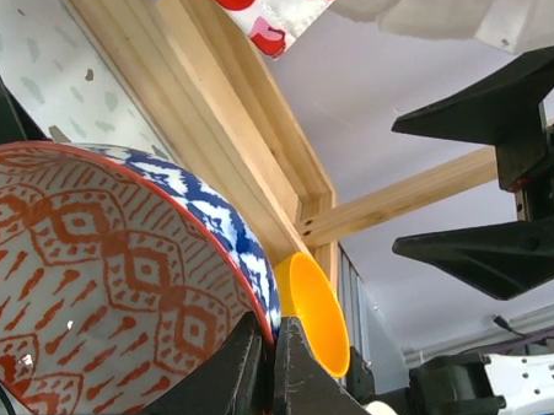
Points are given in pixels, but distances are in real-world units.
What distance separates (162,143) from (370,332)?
47.2cm

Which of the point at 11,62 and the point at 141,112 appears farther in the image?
the point at 141,112

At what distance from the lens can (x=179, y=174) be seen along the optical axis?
5.10 inches

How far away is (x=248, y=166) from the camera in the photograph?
0.406m

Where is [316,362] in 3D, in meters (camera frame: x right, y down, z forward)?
(0.008, 0.033, 0.100)

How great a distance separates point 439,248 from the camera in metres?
0.273

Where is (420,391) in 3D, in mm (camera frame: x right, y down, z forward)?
(153, 196, 489)

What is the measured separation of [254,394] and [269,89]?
1.776 ft

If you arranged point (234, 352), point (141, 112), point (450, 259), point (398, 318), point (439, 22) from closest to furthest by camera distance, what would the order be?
1. point (234, 352)
2. point (450, 259)
3. point (439, 22)
4. point (141, 112)
5. point (398, 318)

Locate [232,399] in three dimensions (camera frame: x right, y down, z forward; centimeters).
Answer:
(-0.8, 3.3, 8.0)

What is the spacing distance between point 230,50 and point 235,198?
9.27 inches

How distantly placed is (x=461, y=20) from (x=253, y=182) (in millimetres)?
199

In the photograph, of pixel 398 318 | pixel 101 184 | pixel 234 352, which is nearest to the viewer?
pixel 234 352

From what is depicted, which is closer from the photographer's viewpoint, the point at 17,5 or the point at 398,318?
the point at 17,5

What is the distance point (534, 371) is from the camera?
467mm

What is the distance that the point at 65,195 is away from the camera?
0.517ft

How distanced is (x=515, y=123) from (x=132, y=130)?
272 mm

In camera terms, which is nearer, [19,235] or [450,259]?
[19,235]

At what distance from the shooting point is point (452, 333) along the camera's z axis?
0.845 metres

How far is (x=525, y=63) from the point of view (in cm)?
28.9

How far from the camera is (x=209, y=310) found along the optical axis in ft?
0.526

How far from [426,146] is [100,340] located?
1.870 ft

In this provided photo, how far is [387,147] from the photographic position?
0.663m
